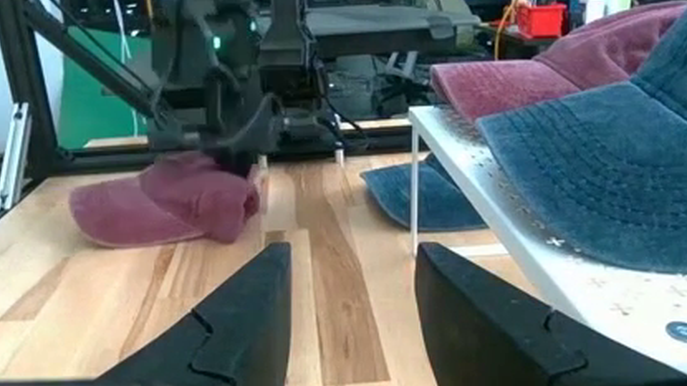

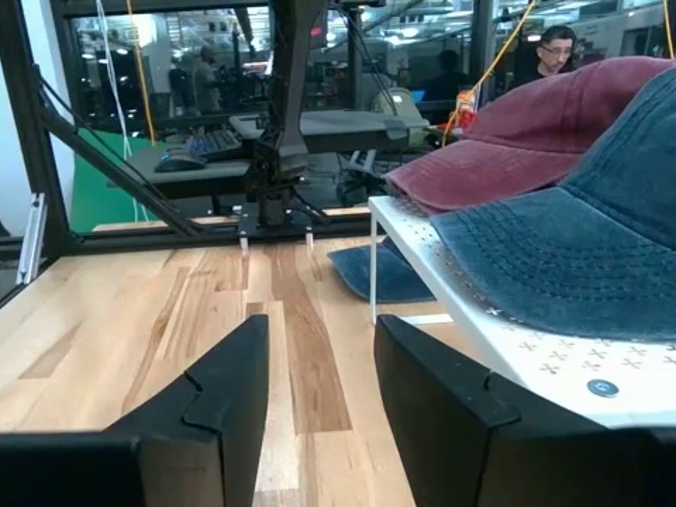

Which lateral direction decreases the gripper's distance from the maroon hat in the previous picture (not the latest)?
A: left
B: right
A
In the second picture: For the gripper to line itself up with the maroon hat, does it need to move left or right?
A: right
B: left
A
